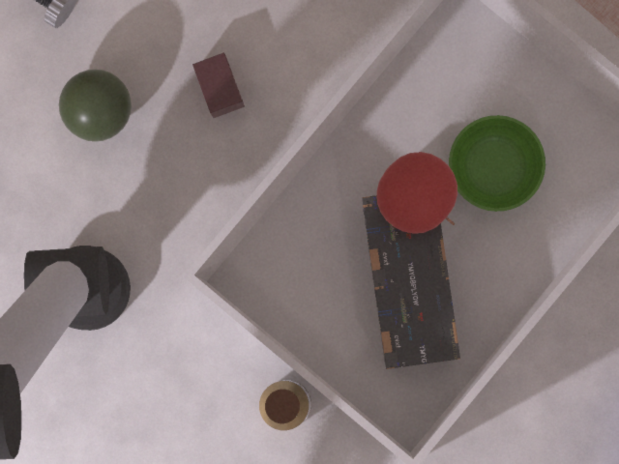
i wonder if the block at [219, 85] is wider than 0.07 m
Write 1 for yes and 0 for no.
0
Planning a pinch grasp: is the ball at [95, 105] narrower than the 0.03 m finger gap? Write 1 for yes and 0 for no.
0
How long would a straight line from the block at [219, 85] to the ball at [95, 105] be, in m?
roughly 0.1 m
